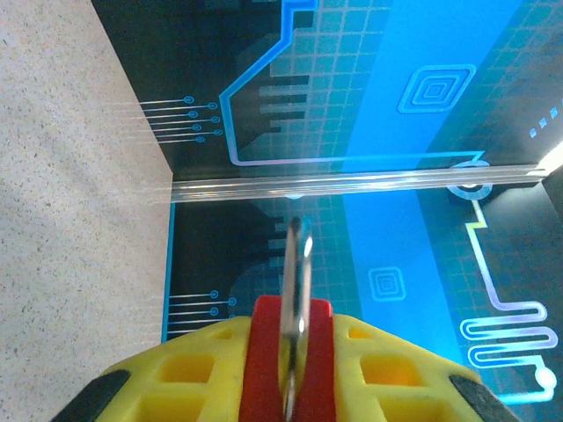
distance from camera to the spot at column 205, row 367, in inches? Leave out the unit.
2.7
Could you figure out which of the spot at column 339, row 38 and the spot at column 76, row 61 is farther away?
spot at column 339, row 38
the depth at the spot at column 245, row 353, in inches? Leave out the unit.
2.9
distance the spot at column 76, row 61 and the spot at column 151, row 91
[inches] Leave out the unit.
7.6
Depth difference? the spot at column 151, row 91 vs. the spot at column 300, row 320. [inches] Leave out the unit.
20.1
